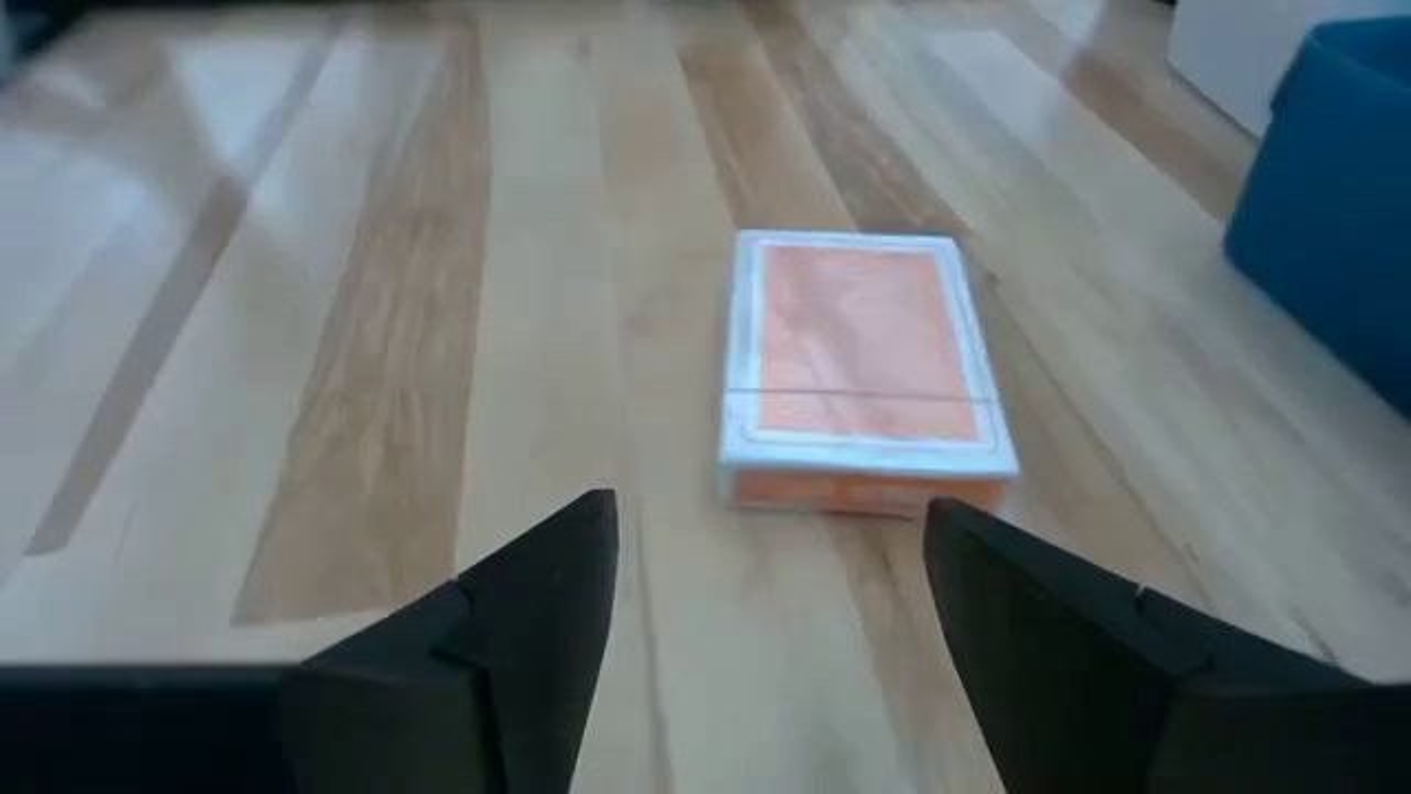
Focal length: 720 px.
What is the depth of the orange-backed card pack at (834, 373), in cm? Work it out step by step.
Real size ≈ 6.6 cm
Opposite edges: (726, 369), (993, 379)
Size in pixels = √((993 − 726)² + (379 − 369)²) = 267 px
Depth = focal length × real size ÷ size in pixels = 720 × 6.6 ÷ 267 = 17.8 cm
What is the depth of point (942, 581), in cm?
9.9
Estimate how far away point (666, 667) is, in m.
0.147
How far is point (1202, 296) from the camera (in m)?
0.229
